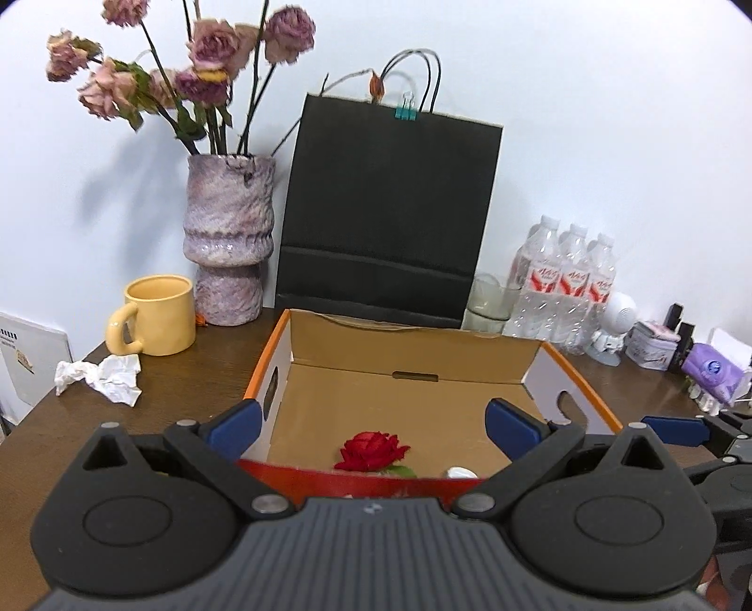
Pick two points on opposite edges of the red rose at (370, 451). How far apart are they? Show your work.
Physical span ≈ 5.0 cm
Opposite edges: (340, 451), (406, 451)
Span in the image = 406 - 340 = 66 px
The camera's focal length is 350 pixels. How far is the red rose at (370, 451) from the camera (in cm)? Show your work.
Distance = focal length × physical span / span in the image = 350 × 5.0 / 66 = 26.5 cm
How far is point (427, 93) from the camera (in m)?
0.46
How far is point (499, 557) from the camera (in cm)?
4.4
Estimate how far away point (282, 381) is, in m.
0.36
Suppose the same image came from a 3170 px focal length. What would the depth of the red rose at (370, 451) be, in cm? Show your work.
Distance = focal length × physical span / span in the image = 3170 × 5.0 / 66 = 240.2 cm
